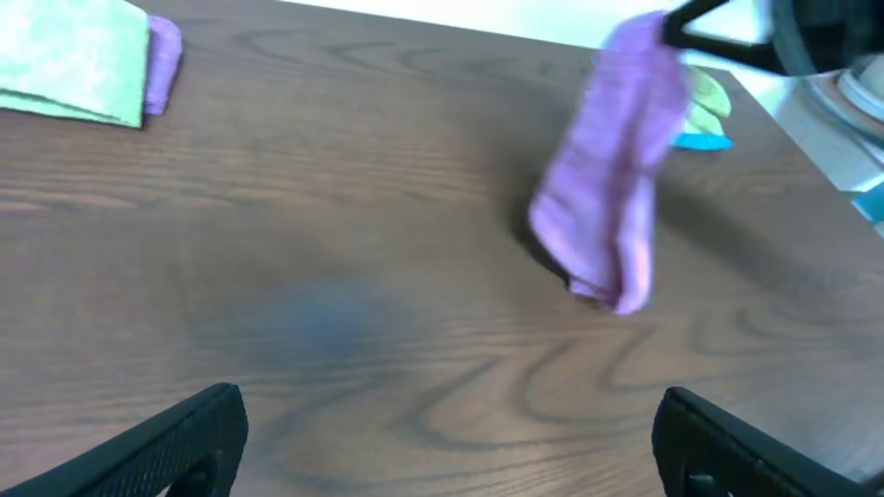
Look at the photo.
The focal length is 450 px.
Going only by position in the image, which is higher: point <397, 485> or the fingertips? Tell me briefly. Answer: In the image, the fingertips appear higher than point <397, 485>.
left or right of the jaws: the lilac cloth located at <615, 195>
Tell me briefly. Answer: Right, no doubt.
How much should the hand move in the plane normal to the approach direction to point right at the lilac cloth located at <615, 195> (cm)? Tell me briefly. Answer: Shift 13.7 cm to the right and 4.8 cm down.
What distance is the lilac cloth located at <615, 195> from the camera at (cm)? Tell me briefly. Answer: Depth: 36.2 cm.
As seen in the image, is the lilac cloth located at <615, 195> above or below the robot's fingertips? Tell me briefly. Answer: In the image, the lilac cloth located at <615, 195> is above the robot's fingertips.
